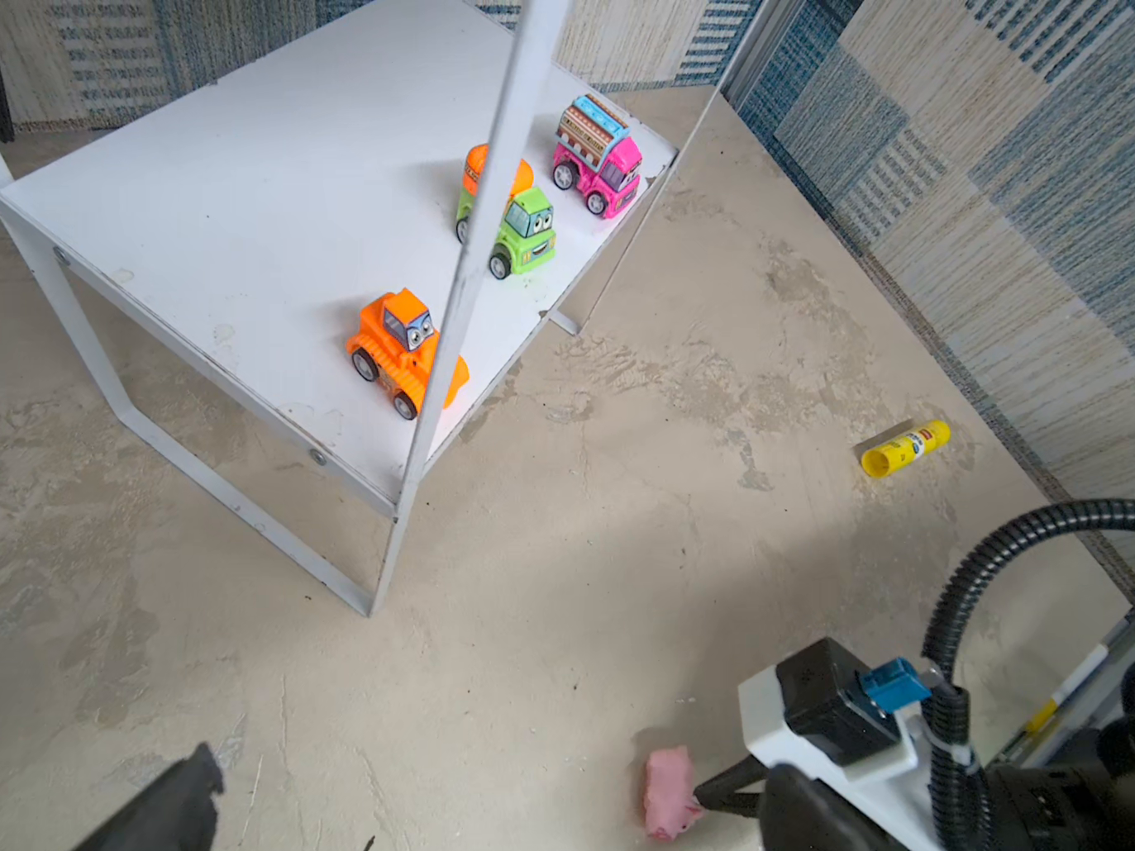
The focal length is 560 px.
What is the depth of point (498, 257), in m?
0.257
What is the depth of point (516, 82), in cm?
8.0
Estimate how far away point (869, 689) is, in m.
0.203
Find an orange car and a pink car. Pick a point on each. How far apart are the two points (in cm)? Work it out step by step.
Orange car: pixel (391, 349), depth ≈ 20.7 cm
Pink car: pixel (595, 156), depth ≈ 28.2 cm
Gap in the image plane ≈ 14.1 cm
Depth gap = 28.2 - 20.7 = 7.5 cm
Total distance = √(gap in the image plane² + depth gap²) = √(14.1² + 7.5²) = 16.0 cm
